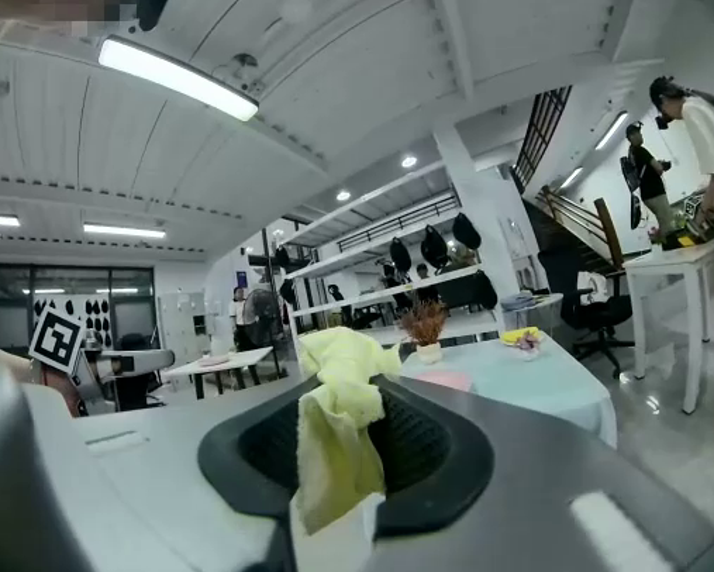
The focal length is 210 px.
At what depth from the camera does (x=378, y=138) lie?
2160mm

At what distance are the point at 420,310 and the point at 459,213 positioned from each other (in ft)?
2.84

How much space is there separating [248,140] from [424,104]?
197.7 cm

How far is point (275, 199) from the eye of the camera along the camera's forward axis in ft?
9.92

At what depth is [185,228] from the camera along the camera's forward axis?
9.876 feet

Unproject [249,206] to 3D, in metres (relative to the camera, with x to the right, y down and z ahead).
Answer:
(-1.738, -1.274, 3.053)

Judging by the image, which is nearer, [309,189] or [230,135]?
[230,135]

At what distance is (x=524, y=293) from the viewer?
1.28 metres

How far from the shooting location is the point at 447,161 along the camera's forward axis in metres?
1.40

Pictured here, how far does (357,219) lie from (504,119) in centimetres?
470.1

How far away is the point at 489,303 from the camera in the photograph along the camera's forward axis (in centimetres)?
128.1

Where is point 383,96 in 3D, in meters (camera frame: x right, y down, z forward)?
(0.295, -1.900, 1.664)

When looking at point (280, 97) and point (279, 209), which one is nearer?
point (280, 97)

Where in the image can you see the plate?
(437,379)

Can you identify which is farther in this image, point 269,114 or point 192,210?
point 192,210

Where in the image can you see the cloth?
[338, 424]

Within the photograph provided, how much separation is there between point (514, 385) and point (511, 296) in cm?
107.0

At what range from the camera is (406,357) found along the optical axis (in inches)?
84.65

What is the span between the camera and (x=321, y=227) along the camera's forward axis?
2.16 meters
